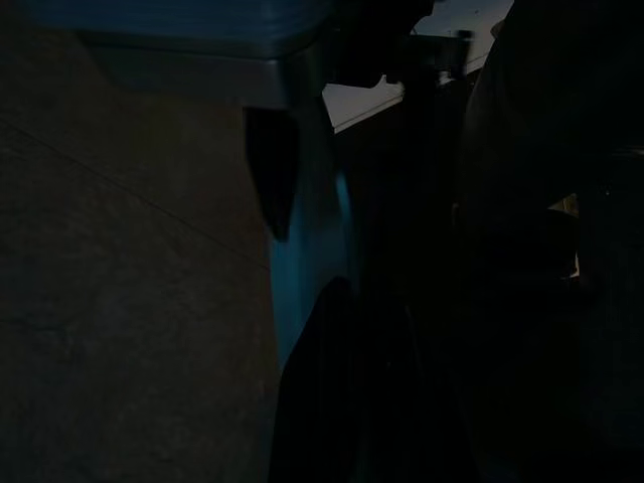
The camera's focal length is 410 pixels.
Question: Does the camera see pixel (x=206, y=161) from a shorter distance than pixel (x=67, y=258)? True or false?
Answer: False.

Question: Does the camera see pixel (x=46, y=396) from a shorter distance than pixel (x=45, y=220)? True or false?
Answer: True.

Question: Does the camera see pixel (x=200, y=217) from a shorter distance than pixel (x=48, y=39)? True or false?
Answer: False.

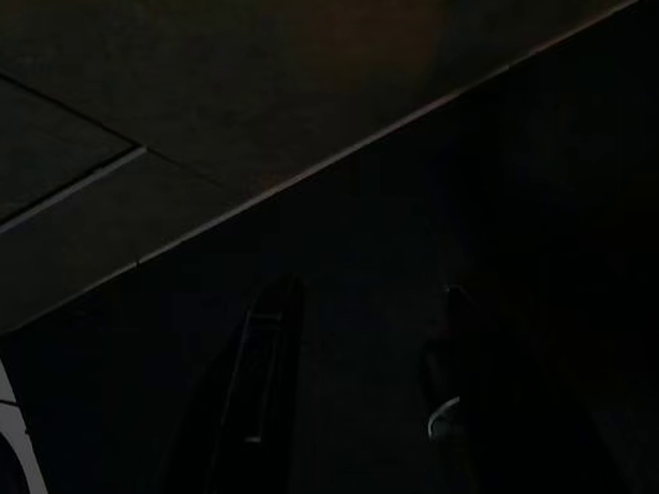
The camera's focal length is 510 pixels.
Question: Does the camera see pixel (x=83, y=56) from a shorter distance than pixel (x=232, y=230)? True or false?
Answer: True.

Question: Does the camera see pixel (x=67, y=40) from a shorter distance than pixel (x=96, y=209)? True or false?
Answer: True.

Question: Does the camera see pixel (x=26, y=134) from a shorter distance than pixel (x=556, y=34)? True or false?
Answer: True.

